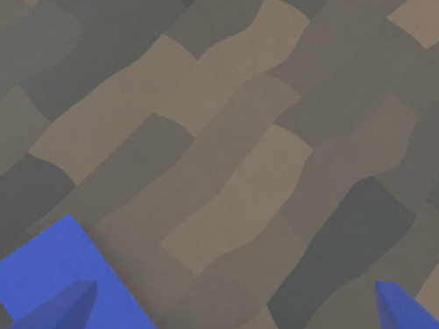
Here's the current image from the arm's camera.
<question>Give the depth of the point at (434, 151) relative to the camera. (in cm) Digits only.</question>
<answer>29.1</answer>
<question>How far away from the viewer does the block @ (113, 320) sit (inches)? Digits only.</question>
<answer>9.6</answer>
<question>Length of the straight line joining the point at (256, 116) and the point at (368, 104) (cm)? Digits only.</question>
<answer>4.9</answer>
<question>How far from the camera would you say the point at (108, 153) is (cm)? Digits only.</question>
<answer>28.5</answer>
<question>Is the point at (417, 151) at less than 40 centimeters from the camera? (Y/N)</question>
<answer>Y</answer>
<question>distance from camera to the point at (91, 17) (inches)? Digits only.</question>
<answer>11.8</answer>
